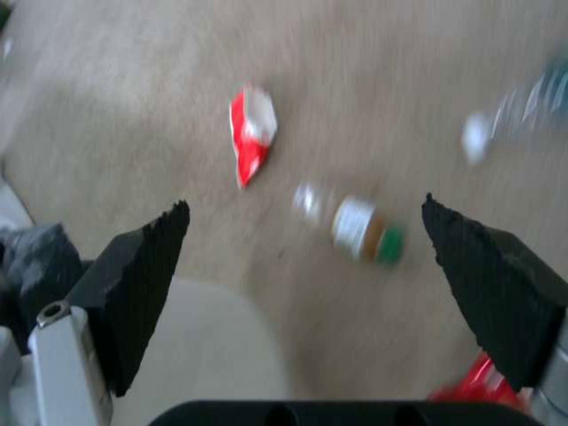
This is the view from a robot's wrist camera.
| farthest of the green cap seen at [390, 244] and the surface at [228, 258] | the surface at [228, 258] |
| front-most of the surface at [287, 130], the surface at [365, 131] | the surface at [365, 131] |
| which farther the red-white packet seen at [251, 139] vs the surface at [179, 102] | the surface at [179, 102] |
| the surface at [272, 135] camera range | 54.3 cm |
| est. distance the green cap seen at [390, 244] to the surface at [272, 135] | 27.2 cm |
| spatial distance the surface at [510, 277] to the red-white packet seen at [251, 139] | 48.8 cm |
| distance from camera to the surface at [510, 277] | 8.0 cm |
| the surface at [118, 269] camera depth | 8.2 cm |
